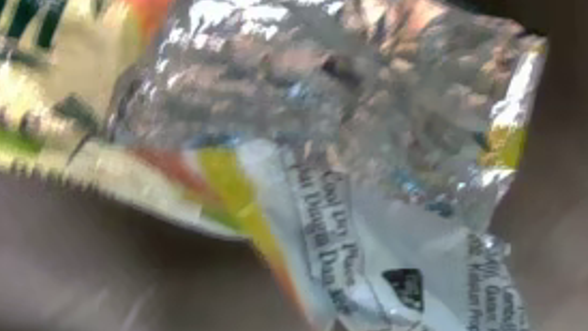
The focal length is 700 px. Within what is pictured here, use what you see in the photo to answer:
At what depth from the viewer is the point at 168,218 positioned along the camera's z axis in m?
0.122

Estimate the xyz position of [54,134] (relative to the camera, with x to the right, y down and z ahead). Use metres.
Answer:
(-0.033, -0.004, 0.110)

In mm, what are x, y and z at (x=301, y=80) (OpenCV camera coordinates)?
(2, -12, 104)

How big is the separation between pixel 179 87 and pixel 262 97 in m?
0.012

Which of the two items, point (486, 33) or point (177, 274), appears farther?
point (177, 274)

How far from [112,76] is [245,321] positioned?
46mm

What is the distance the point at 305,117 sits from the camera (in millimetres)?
102

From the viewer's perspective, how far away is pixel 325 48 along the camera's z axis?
104 millimetres

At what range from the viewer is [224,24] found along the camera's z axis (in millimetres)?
106

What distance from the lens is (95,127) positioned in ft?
0.358

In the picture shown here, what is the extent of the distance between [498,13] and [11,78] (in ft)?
0.247

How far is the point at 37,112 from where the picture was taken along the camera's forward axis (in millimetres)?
110

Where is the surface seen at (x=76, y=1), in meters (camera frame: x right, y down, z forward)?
(-0.030, -0.023, 0.109)

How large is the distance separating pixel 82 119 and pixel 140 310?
0.035 metres

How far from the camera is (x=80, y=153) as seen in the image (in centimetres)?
11.0

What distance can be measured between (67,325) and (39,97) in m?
0.039

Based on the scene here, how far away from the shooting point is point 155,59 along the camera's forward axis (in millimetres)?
107

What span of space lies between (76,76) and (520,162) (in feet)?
0.236

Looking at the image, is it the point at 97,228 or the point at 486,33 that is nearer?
the point at 486,33

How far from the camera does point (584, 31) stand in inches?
4.56
